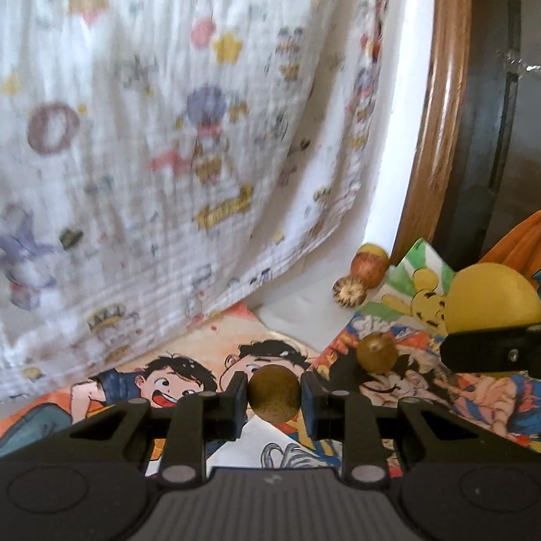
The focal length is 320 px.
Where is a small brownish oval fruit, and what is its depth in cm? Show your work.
Location: (274, 385)
Edges: (273, 364), (273, 424)
Size in pixels = 424 - 364 = 60 px
Actual size ~ 2.8 cm
Depth = focal length * actual size / size in pixels = 320 * 2.8 / 60 = 14.9 cm
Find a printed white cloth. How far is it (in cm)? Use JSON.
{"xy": [127, 165], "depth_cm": 19.4}
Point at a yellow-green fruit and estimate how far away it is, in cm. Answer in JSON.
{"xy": [489, 295], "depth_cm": 11.8}
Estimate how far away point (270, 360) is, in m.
0.36
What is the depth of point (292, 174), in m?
0.37
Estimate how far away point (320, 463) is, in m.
0.24
